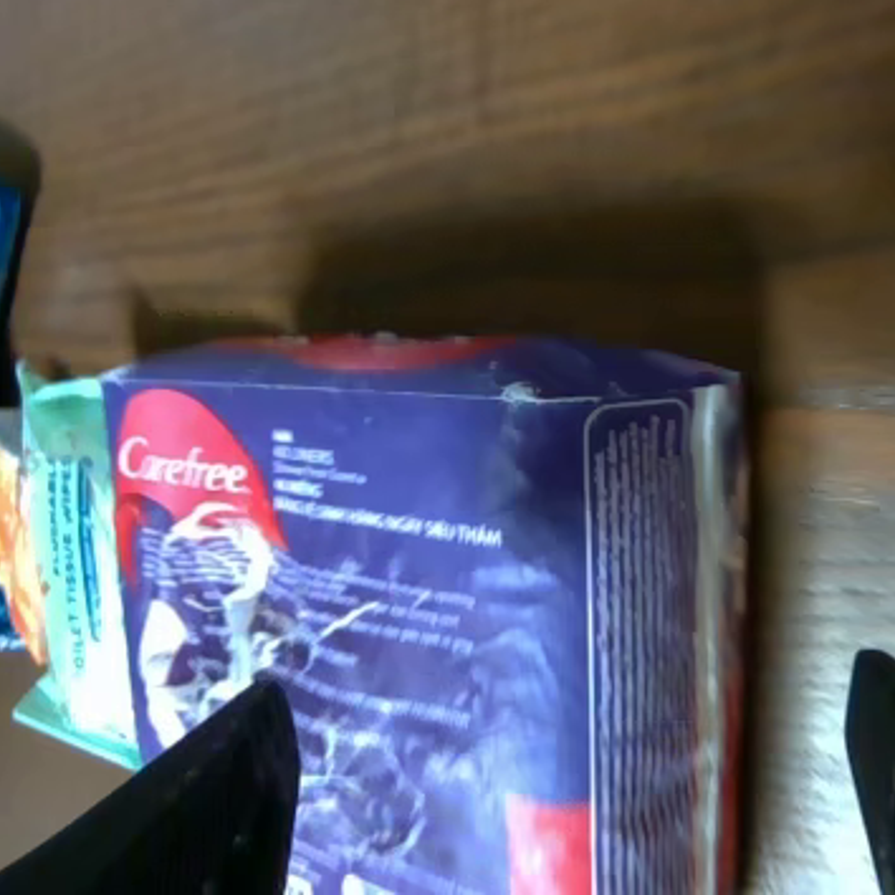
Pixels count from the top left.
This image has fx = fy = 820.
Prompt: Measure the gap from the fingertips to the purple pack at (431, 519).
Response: 3.8 cm

